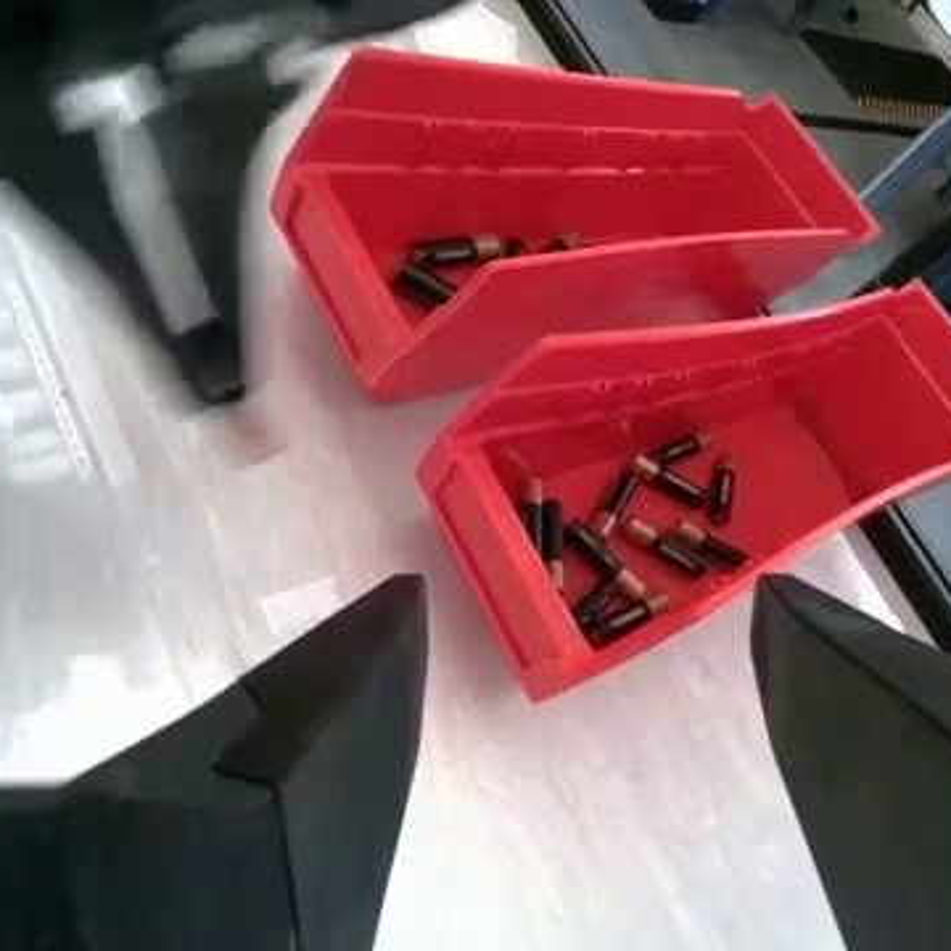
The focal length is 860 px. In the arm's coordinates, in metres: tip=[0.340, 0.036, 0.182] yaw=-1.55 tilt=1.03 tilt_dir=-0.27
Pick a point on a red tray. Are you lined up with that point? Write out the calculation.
Red tray: at (453, 146)
Spot straight below the gripper: (273, 868)
Gap right in the picture: about 0.020 m
Gap up in the picture: about 0.280 m
Picture right, in the arm's axes = (cos(yaw), sin(yaw)) = (cos(-1.55), sin(-1.55)) = (0.021, -1.000)
Picture up, in the arm's axes = (-sin(yaw), cos(yaw)) = (1.000, 0.021)
Move = gap right * picture right + gap up * picture up = 0.020 * (0.021, -1.000) + 0.280 * (1.000, 0.021) = (0.280, -0.014) m
Target = tip + move = (0.340, 0.036) + (0.280, -0.014) = (0.620, 0.022) m
Distance to move = sqrt(0.280^2 + (-0.014)^2) = 0.280 m
Lined up (within 0.02 m)? 0.280 >= 0.02, so no
